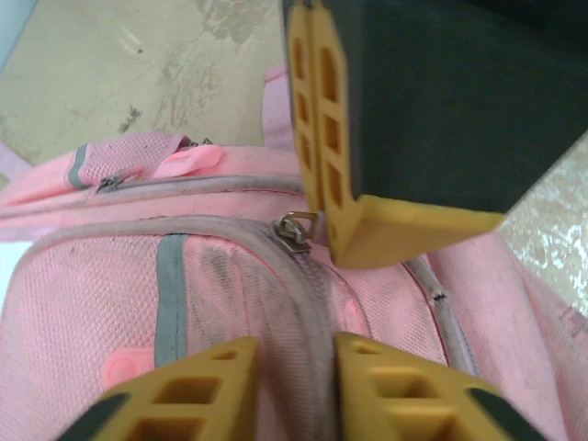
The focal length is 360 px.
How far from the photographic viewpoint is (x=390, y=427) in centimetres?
5.5

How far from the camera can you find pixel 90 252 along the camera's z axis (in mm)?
114

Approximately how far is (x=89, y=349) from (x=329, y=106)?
0.098m

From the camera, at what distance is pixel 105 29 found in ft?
1.482

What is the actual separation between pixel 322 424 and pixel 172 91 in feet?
1.161

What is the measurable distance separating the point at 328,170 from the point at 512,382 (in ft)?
0.262

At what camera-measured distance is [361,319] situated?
0.319 feet

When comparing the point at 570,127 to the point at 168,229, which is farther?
the point at 168,229

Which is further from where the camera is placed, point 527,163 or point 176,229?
point 176,229

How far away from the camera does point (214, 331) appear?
97mm

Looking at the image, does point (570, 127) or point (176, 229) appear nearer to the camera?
point (570, 127)

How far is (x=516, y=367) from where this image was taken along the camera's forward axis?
102mm

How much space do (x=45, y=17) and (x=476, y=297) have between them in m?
0.667

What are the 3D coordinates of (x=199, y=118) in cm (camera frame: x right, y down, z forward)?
(-8.3, -9.2, 33.0)

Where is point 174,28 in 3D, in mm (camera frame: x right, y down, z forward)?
(-132, -215, 402)

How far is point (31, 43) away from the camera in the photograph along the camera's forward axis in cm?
50.4

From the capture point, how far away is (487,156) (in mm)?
66
